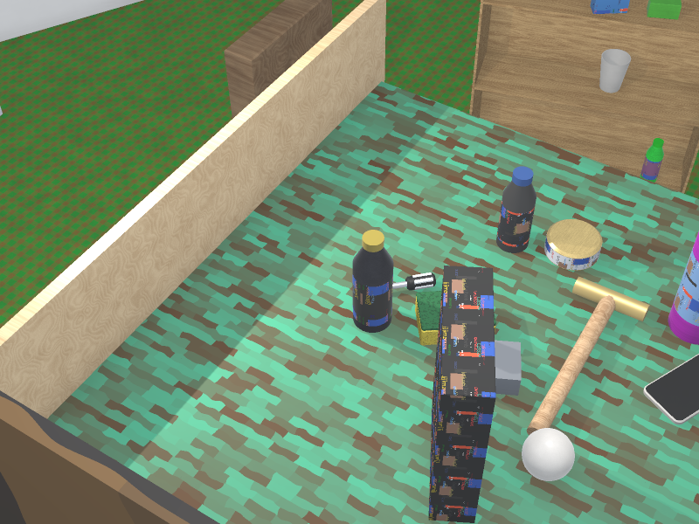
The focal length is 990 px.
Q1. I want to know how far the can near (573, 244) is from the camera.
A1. 1.52 m

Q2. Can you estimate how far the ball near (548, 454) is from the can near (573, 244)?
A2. 0.40 m

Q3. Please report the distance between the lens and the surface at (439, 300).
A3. 1.44 m

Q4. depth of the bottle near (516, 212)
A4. 1.49 m

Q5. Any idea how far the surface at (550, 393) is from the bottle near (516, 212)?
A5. 0.29 m

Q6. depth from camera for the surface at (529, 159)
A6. 1.70 m

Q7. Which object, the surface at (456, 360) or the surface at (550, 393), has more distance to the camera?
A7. the surface at (550, 393)

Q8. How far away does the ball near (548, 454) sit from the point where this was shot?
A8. 1.24 m

